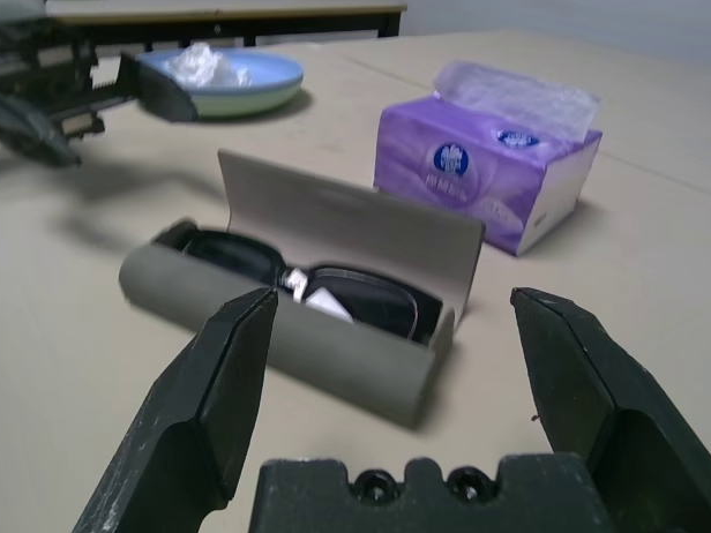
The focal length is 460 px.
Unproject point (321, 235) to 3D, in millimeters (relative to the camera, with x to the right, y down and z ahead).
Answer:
(-19, -17, 259)

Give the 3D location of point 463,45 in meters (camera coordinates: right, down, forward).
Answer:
(0.221, -0.452, 0.931)

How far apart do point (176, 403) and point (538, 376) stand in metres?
0.08

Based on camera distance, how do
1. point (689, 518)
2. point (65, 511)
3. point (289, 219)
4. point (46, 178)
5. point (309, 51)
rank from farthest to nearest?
point (309, 51), point (46, 178), point (289, 219), point (65, 511), point (689, 518)

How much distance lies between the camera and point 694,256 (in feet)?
1.00

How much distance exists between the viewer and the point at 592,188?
38.6 cm

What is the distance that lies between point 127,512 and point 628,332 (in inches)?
9.71

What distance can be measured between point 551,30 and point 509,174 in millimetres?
1326

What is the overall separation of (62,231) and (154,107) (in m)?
0.10

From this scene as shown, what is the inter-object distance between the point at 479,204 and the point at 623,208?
15.2cm

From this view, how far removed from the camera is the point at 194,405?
7.8cm

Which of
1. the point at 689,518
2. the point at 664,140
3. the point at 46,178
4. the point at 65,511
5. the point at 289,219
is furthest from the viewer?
the point at 664,140

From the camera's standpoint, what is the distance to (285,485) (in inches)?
2.40

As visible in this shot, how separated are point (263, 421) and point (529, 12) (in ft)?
5.09

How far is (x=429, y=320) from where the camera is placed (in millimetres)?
197

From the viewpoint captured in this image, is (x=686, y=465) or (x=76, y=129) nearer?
(x=686, y=465)

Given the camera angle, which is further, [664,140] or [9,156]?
[664,140]

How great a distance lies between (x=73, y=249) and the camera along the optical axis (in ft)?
0.86

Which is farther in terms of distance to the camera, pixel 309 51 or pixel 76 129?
pixel 309 51

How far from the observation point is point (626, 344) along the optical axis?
23.1cm

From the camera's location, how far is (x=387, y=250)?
24.6 centimetres

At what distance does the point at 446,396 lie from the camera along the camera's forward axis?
19.6cm

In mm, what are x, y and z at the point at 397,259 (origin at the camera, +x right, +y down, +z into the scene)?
(22, -4, 246)
